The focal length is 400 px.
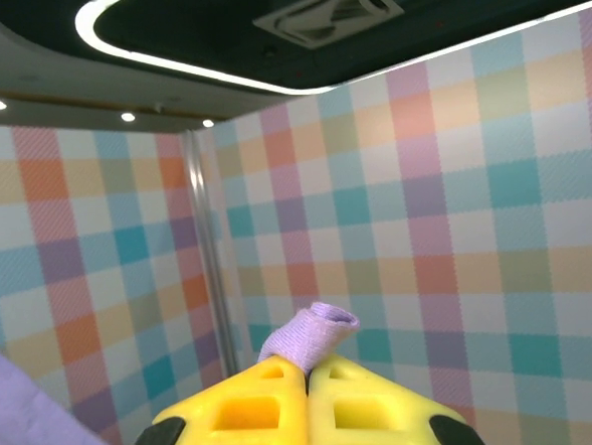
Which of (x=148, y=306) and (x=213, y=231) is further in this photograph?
(x=213, y=231)

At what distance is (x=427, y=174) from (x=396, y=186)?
74 mm

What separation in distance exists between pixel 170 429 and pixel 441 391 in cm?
98.3

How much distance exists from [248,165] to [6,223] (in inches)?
22.54

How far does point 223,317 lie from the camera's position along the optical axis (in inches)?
47.94

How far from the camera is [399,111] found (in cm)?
86.9

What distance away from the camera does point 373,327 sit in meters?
0.976

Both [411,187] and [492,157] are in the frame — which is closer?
[492,157]

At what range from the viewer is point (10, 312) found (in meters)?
0.757

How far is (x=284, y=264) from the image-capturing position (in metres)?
1.092

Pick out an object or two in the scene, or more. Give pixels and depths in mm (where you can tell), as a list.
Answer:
- purple shirt (307, 334): 83 mm
- ceiling light strip (185, 67)

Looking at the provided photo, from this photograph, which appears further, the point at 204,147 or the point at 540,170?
the point at 204,147

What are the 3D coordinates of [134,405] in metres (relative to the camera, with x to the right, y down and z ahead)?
(-0.393, 0.443, 0.953)

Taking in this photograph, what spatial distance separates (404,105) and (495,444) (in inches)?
30.38

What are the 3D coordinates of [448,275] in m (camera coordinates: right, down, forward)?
(0.336, 0.116, 0.862)

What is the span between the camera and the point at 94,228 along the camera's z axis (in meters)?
0.919

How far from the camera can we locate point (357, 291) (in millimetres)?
987

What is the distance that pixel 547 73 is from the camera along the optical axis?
72.0 centimetres
